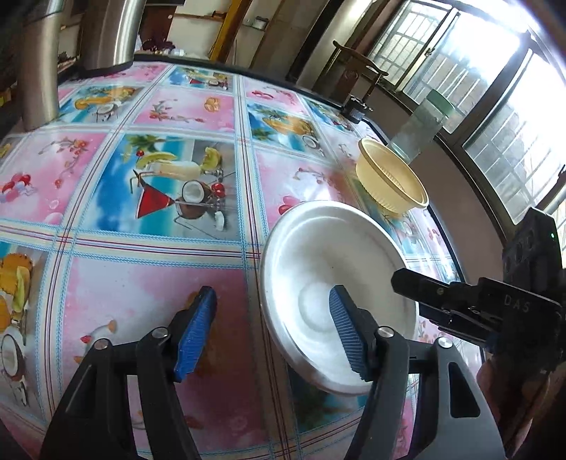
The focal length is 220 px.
Prompt: Please determine how far apart pixel 305,410 and pixel 316,78 are.
(A) 415.1 cm
(B) 191.9 cm
(C) 898.2 cm
(D) 1943.4 cm
Response: (B)

Prompt: Compute the depth of pixel 104,225 in camera coordinates.
(A) 12.0 cm
(B) 6.9 cm
Response: (A)

Prompt: does the camera sit more than 25 cm from pixel 305,410
(A) No
(B) Yes
Response: (A)

Prompt: depth of pixel 375,149
(A) 31.5 cm
(B) 20.9 cm
Response: (A)

